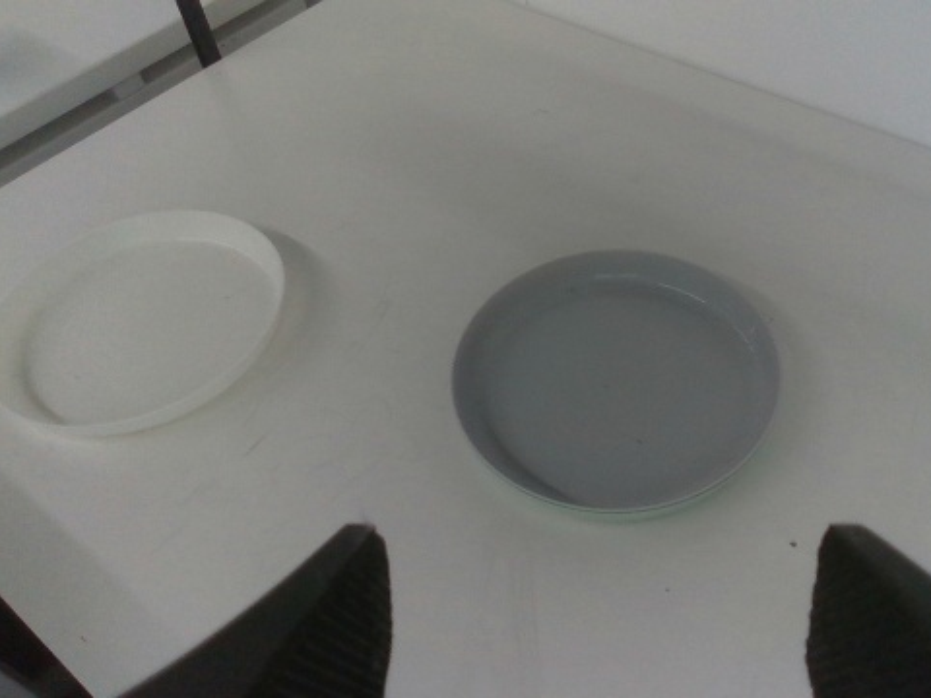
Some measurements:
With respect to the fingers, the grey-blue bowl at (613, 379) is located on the right.
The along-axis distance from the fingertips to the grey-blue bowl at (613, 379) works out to 373 mm.
